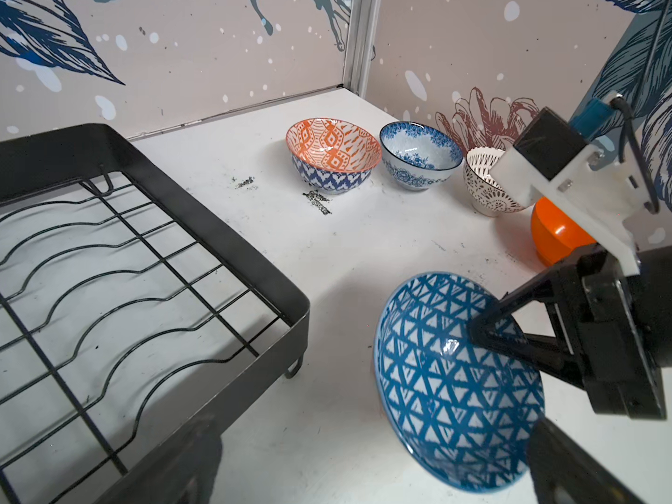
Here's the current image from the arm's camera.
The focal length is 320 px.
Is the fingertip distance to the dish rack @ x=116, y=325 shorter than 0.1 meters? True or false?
false
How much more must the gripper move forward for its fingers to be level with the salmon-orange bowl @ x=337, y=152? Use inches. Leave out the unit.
15.5
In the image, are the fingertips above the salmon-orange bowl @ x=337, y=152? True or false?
false
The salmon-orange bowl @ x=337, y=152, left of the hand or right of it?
left
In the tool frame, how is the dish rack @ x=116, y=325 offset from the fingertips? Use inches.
7.6 to the left, 2.7 down and 5.3 forward
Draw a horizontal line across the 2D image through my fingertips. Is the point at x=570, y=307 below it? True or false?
false
